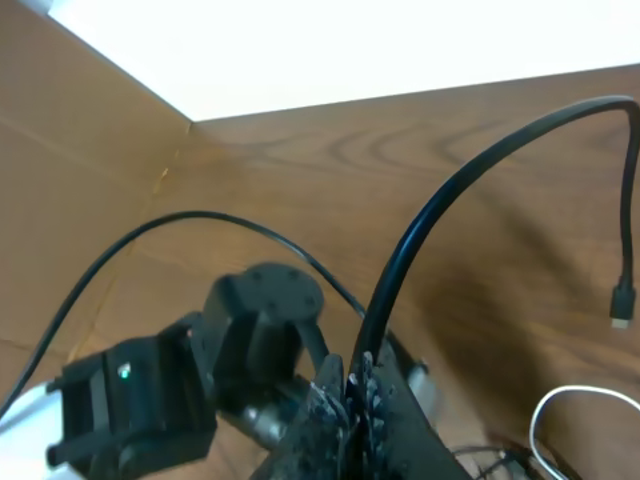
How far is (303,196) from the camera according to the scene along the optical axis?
727 millimetres

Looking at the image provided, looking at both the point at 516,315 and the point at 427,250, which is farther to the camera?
the point at 427,250

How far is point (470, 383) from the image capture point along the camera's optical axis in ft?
1.453

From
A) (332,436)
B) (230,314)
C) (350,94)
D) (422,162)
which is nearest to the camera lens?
(332,436)

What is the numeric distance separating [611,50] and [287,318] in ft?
1.577

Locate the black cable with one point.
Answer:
(527,134)

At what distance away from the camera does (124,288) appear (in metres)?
0.964

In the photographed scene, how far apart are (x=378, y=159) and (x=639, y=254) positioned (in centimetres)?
36.8

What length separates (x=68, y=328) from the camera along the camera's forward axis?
0.961 meters

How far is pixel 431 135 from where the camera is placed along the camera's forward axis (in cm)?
61.2

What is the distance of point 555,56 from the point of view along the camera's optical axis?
503 millimetres

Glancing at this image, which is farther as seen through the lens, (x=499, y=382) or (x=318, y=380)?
(x=499, y=382)

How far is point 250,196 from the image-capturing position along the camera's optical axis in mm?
821

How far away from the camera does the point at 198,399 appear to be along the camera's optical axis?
282 millimetres

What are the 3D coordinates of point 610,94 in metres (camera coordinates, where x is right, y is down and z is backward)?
(0.335, -0.169, -0.473)

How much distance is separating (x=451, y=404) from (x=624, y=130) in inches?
13.86

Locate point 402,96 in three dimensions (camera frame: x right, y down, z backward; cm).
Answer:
(13.1, -22.8, -68.0)

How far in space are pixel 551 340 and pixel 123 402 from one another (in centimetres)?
37.5
